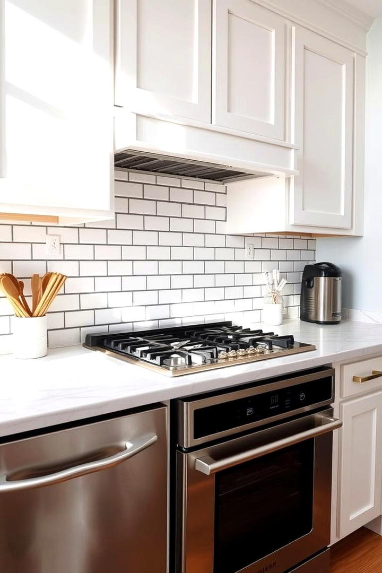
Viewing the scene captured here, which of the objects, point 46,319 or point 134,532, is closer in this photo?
point 134,532

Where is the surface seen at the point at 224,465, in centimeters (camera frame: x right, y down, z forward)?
(10, 53, 137)

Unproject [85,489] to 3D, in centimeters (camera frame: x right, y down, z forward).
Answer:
(-27, 52, 118)

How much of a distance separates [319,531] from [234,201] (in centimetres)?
150

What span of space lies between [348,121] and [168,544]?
213cm

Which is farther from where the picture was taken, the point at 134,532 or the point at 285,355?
the point at 285,355

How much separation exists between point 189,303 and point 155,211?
47 cm

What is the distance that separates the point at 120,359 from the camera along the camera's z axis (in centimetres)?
161

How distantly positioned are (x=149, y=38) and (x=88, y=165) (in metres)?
0.51

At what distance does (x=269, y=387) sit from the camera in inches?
61.2

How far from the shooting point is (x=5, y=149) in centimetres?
132

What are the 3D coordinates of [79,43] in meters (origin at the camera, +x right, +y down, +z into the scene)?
(-0.35, -0.76, 1.45)

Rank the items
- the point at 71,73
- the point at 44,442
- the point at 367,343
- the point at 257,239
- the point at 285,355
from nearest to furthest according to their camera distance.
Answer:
1. the point at 44,442
2. the point at 71,73
3. the point at 285,355
4. the point at 367,343
5. the point at 257,239

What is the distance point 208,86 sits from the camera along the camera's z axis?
5.75 feet

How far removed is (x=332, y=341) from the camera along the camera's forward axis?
2.04 meters

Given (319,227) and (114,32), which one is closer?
(114,32)

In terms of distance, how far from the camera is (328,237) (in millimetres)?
2787

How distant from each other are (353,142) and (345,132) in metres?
0.09

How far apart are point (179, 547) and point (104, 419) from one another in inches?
19.3

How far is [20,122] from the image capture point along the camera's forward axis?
1.34 meters

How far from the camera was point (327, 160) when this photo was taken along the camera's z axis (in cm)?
233

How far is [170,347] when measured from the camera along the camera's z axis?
1701mm

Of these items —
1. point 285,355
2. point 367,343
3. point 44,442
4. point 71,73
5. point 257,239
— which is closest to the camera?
point 44,442
